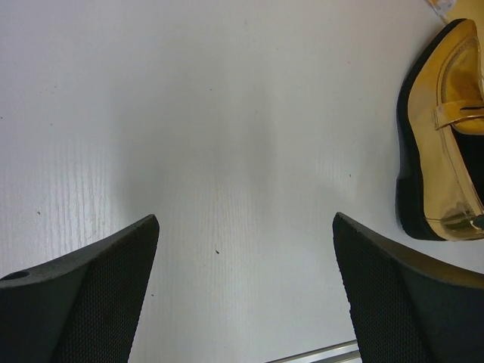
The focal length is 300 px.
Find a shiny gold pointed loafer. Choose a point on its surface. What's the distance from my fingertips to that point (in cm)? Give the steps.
Where the fingertips would meet: at (242, 219), depth ≈ 14.9 cm
Shiny gold pointed loafer: at (441, 100), depth ≈ 35.2 cm
Forward = object depth - fingertip depth = 35.2 - 14.9 = 20.3 cm
Right of the fingertips ≈ 23.6 cm
Down from the fingertips ≈ -11.8 cm
Distance = √(forward² + right² + down²) = √(20.3² + 23.6² + (-11.8)²) = 33.3 cm
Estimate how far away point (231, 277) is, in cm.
30.7
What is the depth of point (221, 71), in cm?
29.8
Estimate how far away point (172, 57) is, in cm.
28.1
